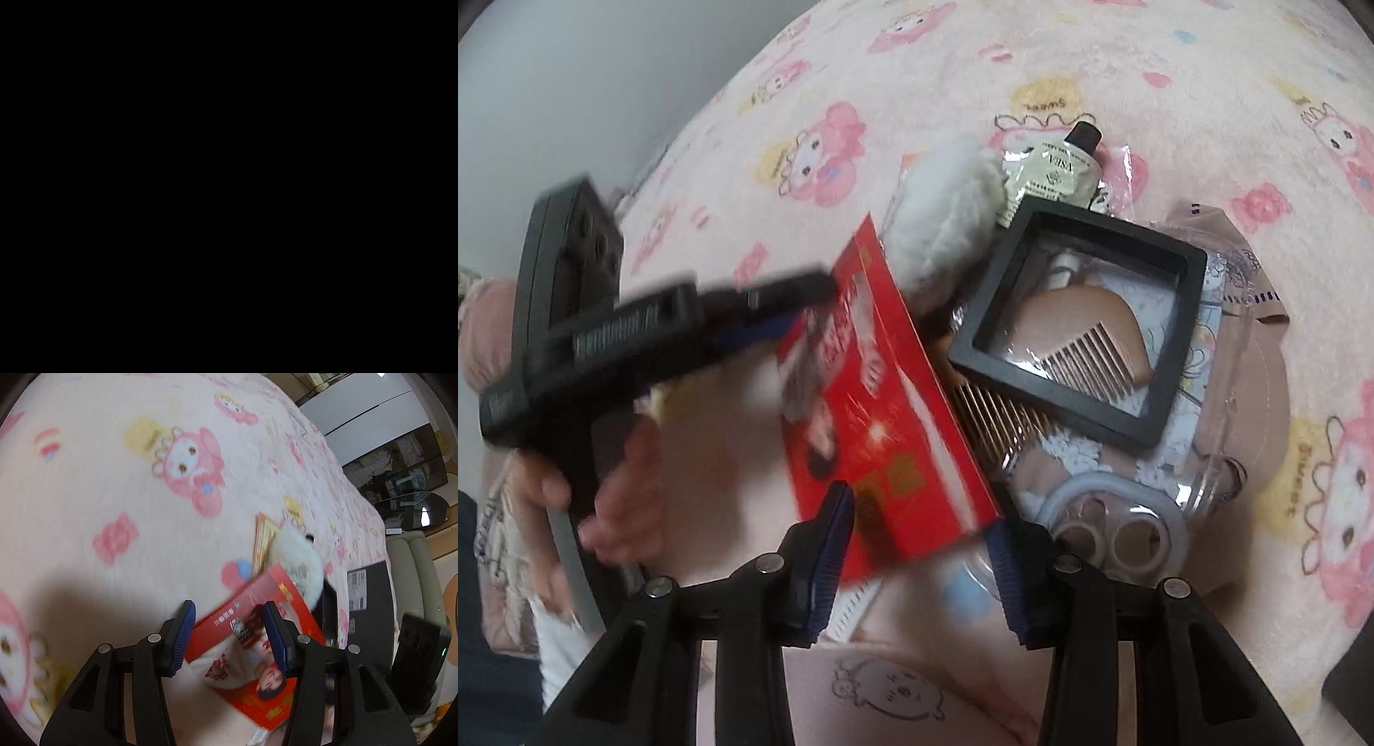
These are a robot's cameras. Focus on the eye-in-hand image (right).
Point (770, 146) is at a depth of 25 cm.
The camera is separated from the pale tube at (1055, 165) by 13 cm.
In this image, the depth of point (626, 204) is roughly 87 cm.
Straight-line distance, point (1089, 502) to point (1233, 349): 7 cm.
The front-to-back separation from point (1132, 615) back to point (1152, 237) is 4 cm.
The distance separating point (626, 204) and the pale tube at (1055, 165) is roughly 130 cm.
